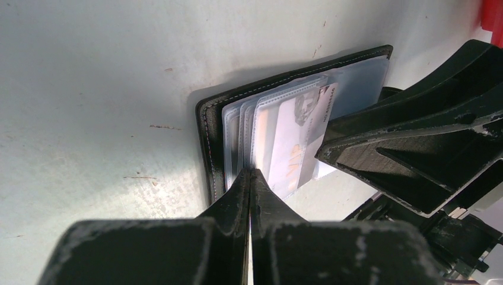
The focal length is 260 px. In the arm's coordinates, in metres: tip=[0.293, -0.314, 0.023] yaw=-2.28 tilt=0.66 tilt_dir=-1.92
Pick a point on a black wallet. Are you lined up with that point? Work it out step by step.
Black wallet: pixel (210, 105)
Where the gripper would land if lowered straight down: (236, 159)
Offset right in the image ≈ -0.016 m
Offset up in the image ≈ 0.046 m
Image right, in the arm's axes = (cos(yaw), sin(yaw)) = (cos(-2.28), sin(-2.28)) = (-0.651, -0.759)
Image up, in the arm's axes = (-sin(yaw), cos(yaw)) = (0.759, -0.651)
Move = offset right × image right + offset up × image up = -0.016 × (-0.651, -0.759) + 0.046 × (0.759, -0.651) = (0.045, -0.018) m
Goal = tip + move = (0.293, -0.314) + (0.045, -0.018) = (0.338, -0.332) m
Length of the move = √(0.045² + (-0.018)²) = 0.048 m
Lined up (within 0.02 m)? 0.048 ≥ 0.02, so no
